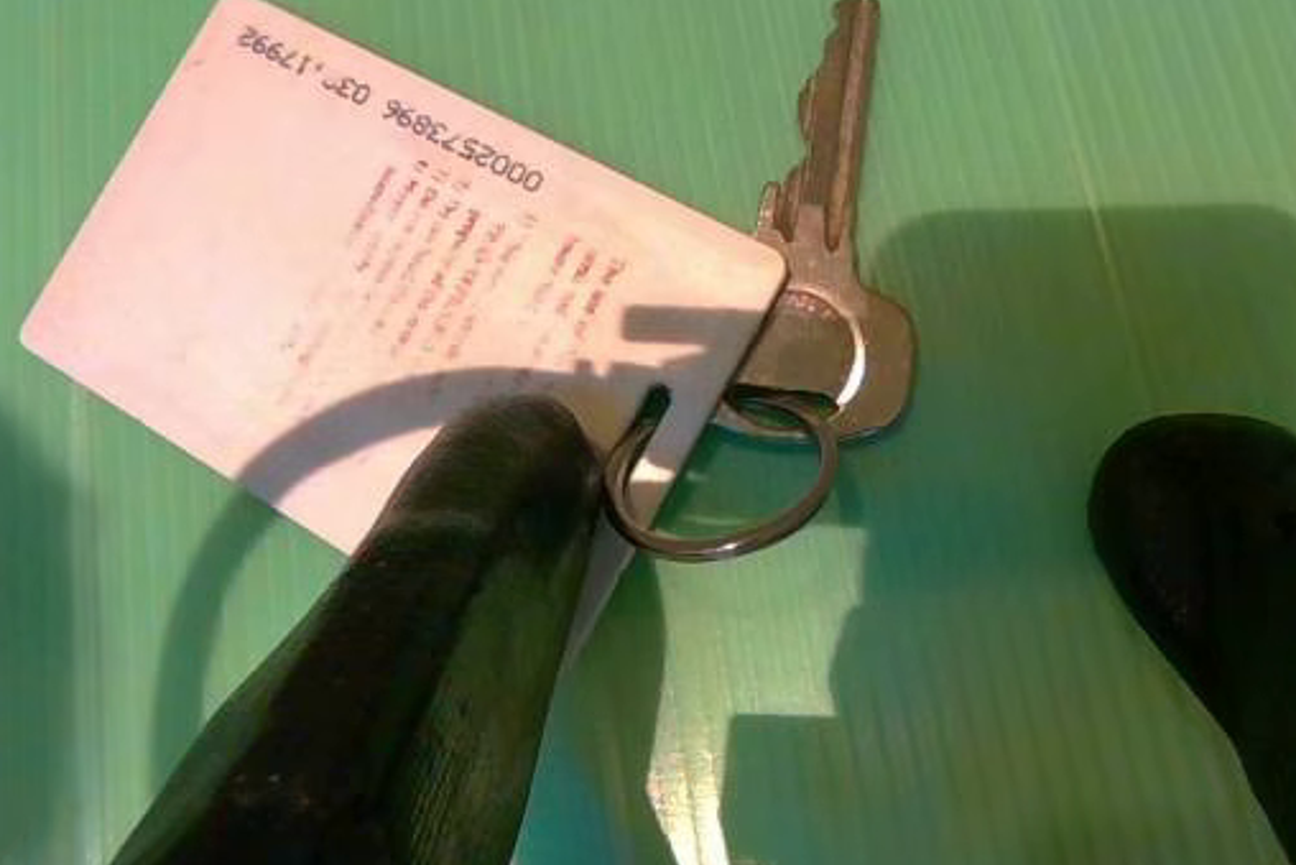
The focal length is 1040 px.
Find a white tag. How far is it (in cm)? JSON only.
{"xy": [330, 253], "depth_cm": 11.8}
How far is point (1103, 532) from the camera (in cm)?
10.4
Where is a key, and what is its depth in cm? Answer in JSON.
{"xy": [840, 343], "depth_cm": 11.1}
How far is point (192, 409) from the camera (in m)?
0.116
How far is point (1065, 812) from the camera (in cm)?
10.1
